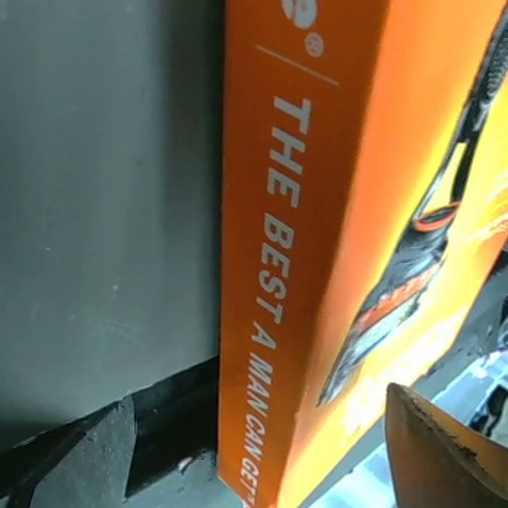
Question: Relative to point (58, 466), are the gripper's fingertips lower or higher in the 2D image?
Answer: higher

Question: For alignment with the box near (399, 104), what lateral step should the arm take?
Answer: right: 1.9 centimeters

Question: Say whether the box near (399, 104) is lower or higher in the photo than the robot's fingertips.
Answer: higher

